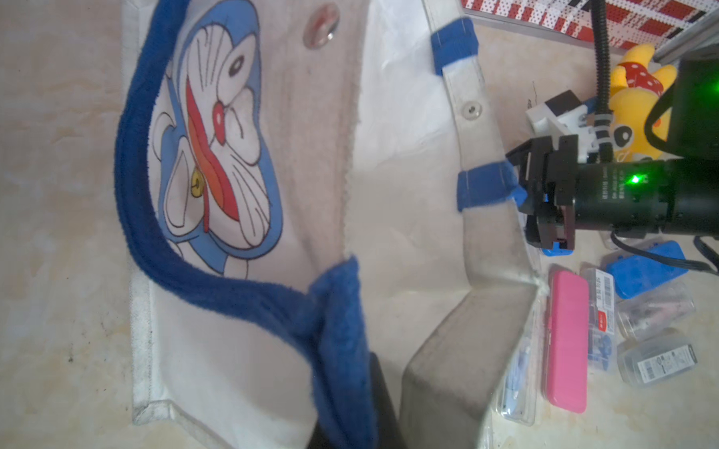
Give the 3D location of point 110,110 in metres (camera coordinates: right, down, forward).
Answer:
(-0.287, -0.123, 0.299)

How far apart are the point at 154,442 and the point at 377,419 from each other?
0.987 feet

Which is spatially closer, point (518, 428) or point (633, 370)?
point (518, 428)

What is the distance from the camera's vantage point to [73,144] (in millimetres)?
282

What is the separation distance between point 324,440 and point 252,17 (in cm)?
15.0

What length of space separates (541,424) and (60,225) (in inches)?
22.67

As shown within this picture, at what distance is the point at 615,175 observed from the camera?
226 millimetres

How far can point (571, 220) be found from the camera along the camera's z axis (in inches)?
9.32

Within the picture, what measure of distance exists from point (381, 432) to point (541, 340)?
15.60 inches

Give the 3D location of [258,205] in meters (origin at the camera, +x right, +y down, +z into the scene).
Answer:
(-0.044, -0.008, 0.117)

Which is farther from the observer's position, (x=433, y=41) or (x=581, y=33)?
(x=581, y=33)

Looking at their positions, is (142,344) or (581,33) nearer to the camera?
(142,344)

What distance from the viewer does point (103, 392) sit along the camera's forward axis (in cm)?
24.6

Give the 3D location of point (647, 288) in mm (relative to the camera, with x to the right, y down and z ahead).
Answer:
(426, 88, 410)

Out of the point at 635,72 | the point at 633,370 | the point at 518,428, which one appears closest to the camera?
the point at 518,428

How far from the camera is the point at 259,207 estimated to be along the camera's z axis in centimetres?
11.6

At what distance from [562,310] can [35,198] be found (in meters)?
0.62

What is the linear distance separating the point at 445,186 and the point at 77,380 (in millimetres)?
363

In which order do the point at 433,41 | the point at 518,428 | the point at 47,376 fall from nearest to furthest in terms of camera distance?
1. the point at 433,41
2. the point at 47,376
3. the point at 518,428

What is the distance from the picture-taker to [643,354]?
0.38 meters

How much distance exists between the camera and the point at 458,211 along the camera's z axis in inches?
8.03

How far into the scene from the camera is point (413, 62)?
207 mm

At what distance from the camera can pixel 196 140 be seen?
5.98 inches
